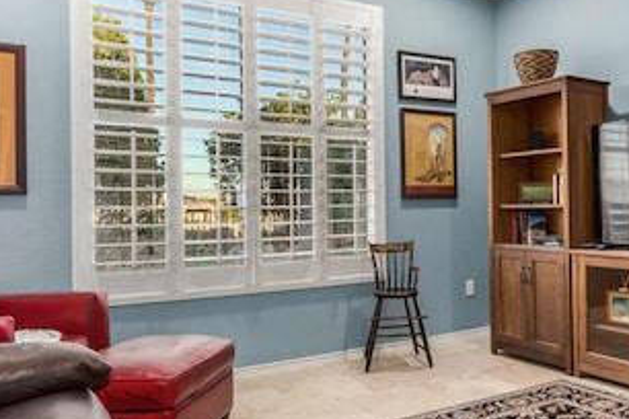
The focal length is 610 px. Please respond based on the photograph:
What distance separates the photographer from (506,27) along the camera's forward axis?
16.3 ft

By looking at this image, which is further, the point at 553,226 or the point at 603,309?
the point at 553,226

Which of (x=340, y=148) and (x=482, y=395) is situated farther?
(x=340, y=148)

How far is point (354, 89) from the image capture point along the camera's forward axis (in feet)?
14.6

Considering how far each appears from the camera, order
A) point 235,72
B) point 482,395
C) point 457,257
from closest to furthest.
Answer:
point 482,395 → point 235,72 → point 457,257

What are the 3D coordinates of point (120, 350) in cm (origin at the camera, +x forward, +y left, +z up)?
(299, 86, -64)

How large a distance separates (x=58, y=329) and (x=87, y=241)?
0.61 m

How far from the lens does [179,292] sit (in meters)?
3.90

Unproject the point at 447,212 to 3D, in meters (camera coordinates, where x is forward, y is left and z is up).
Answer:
(4.81, -1.09, -0.02)

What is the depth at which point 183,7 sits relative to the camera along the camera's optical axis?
394 centimetres

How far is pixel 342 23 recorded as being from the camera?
439 cm

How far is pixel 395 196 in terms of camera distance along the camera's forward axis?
460cm

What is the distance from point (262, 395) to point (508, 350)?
181cm

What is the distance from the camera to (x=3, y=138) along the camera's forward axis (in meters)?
3.56

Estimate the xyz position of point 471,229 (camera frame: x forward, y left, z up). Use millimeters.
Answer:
(4917, -1320, -162)

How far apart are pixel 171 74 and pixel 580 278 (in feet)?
9.29

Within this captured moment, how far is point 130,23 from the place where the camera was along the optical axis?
3.81 metres

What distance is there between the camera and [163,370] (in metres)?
2.65

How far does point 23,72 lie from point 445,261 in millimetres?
3073

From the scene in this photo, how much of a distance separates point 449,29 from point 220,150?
2164mm

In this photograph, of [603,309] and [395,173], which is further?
[395,173]

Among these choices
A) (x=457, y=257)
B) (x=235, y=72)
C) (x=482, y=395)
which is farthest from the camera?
(x=457, y=257)

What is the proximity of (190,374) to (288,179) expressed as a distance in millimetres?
1757
